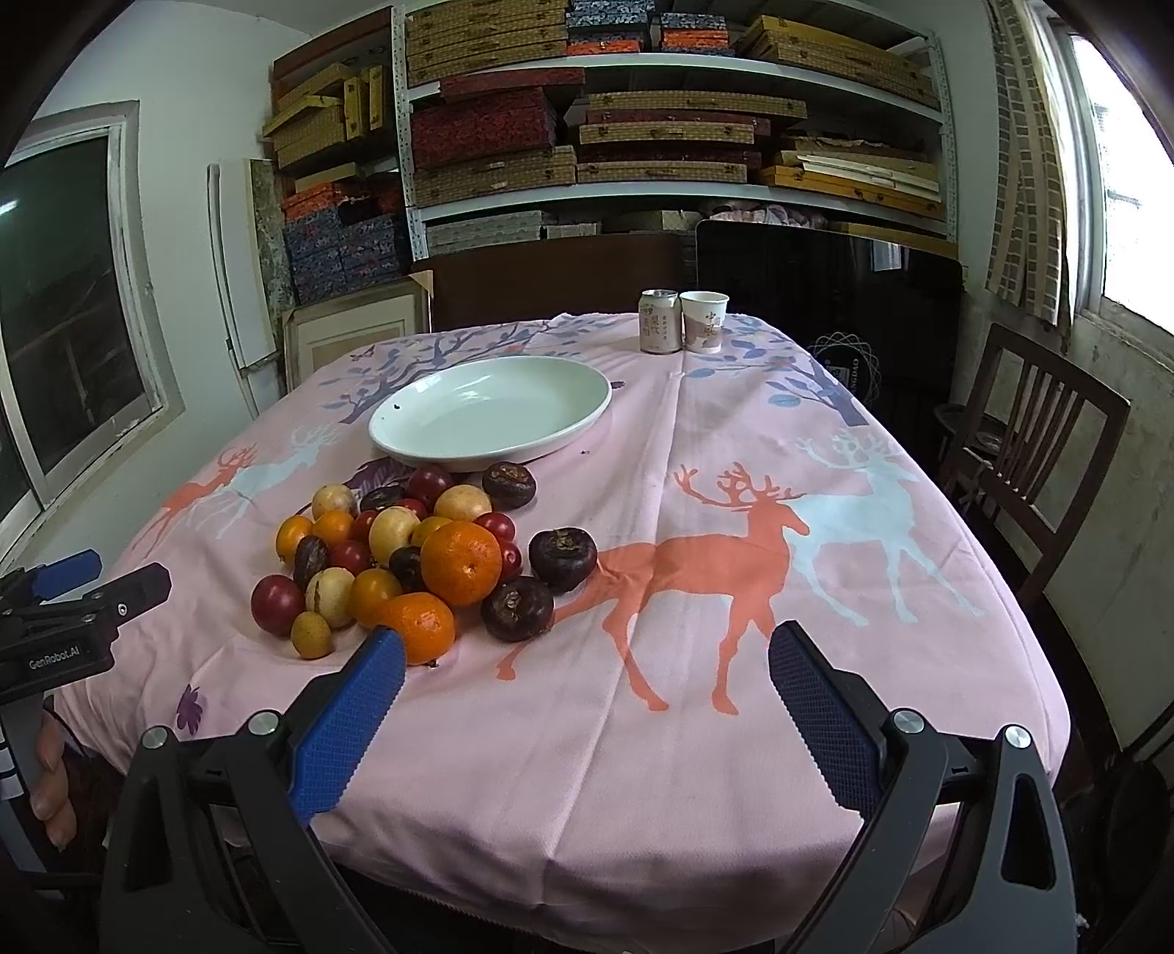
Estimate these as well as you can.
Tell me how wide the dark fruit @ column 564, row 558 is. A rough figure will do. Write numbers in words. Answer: forty-three millimetres
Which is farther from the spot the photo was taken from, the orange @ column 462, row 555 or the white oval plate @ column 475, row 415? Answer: the white oval plate
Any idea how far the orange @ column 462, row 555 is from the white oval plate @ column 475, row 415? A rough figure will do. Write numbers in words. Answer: two hundred ninety millimetres
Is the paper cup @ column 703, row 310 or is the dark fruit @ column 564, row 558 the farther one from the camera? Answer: the paper cup
